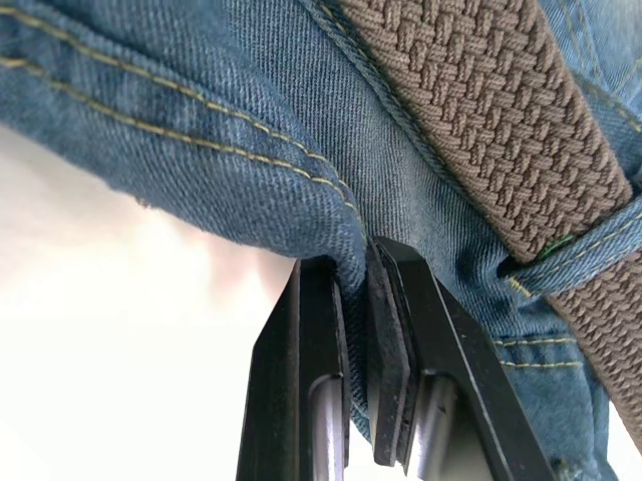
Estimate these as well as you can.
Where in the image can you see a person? There isn't a person in this view.
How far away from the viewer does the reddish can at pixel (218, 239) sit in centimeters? I'd need a view that shows the reddish can, and this one doesn't.
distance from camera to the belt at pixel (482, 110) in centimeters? 8 centimetres or so.
